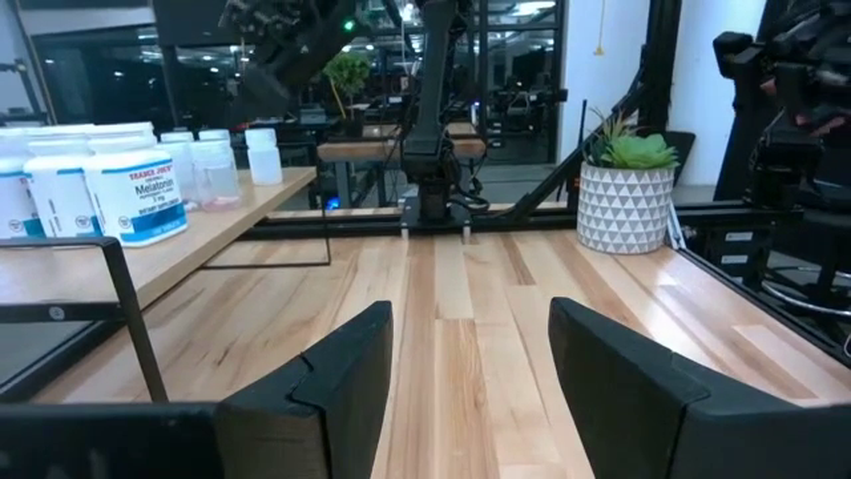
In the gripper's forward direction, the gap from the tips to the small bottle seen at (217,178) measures 0.29 meters.
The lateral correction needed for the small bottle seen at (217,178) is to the left.
